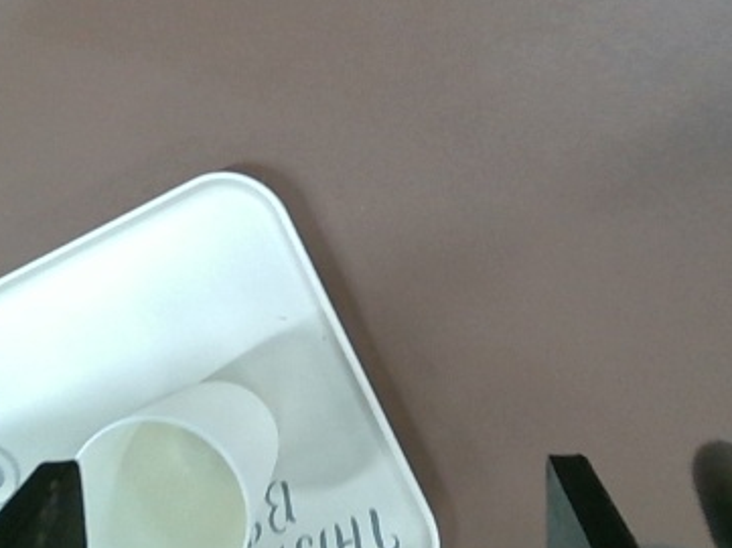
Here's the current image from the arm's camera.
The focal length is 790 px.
- For alignment with the tray at 118,283, is a left correction of the hand required? (yes/no)
- yes
- would 40 centimeters of forward travel leave the gripper short of the tray at 118,283
(yes/no)
- no
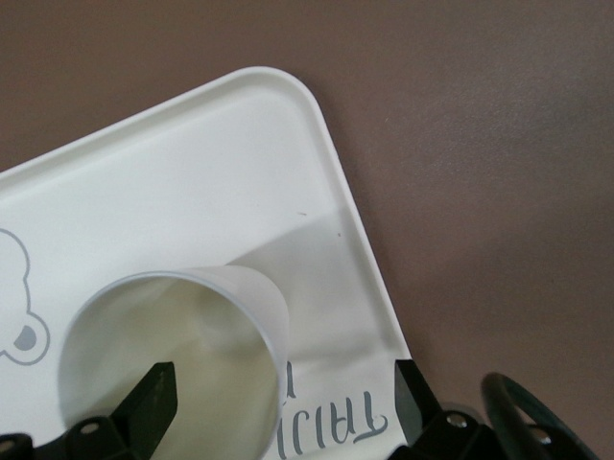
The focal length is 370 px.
- For alignment with the tray at 192,182, is a left correction of the hand required? (yes/no)
- yes
- would 2 centimeters of forward travel leave the gripper short of the tray at 192,182
(yes/no)
- yes
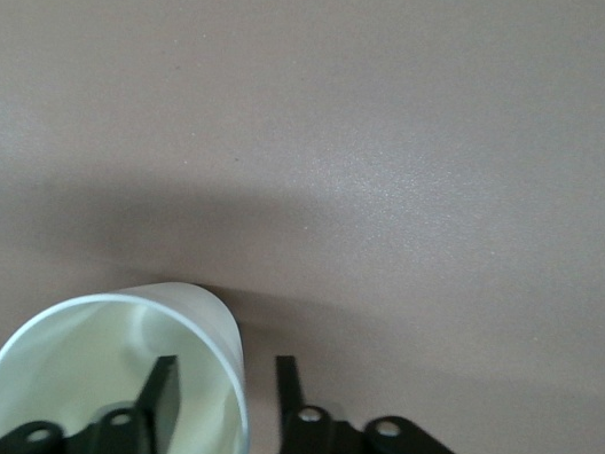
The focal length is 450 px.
- For alignment with the cup at 103,381, is a left correction of the hand required? (yes/no)
- yes
- would 3 centimeters of forward travel leave the gripper short of the cup at 103,381
(yes/no)
- no
